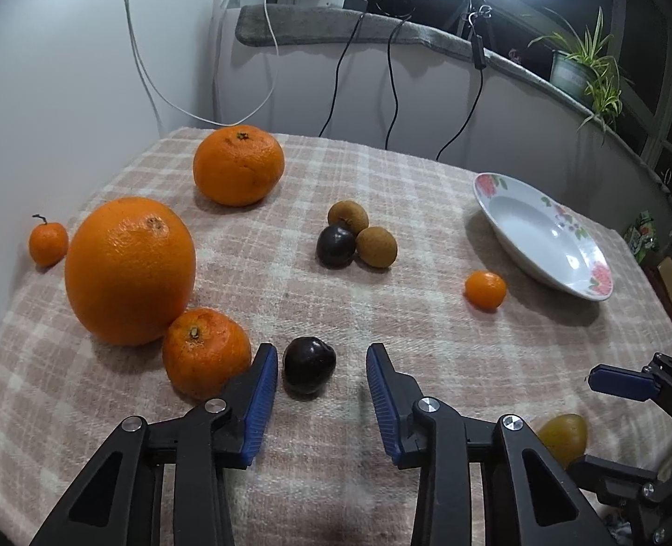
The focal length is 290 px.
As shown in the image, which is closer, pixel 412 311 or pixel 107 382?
pixel 107 382

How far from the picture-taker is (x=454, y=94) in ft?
1.358

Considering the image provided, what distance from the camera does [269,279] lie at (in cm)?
16.1

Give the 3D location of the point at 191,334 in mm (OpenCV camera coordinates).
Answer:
(-55, 24, 98)

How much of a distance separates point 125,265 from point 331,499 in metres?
0.117

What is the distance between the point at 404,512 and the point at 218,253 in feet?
0.563

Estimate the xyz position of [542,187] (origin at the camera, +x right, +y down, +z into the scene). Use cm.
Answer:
(48.3, -19.9, 52.1)

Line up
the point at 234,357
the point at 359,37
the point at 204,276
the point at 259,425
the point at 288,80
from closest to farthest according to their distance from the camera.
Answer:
the point at 259,425 → the point at 234,357 → the point at 204,276 → the point at 359,37 → the point at 288,80

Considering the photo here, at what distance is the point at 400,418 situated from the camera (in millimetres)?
73

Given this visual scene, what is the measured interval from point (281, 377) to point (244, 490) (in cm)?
5.5

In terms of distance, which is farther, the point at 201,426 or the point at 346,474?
the point at 346,474

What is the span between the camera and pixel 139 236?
3.34 inches

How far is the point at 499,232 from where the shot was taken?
7.44 inches

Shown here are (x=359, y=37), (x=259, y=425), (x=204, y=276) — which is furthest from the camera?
(x=359, y=37)

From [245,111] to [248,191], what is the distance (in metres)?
0.373

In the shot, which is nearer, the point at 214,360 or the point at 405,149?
the point at 214,360

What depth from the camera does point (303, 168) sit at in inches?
10.42

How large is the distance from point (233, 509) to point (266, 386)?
5.4 centimetres

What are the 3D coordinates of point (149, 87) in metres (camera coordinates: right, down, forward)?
(-0.226, -0.231, 0.242)

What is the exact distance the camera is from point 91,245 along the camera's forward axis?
75mm

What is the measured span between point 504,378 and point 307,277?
0.432 ft

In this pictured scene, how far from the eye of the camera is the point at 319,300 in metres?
0.156

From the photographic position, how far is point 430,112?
44.7 cm
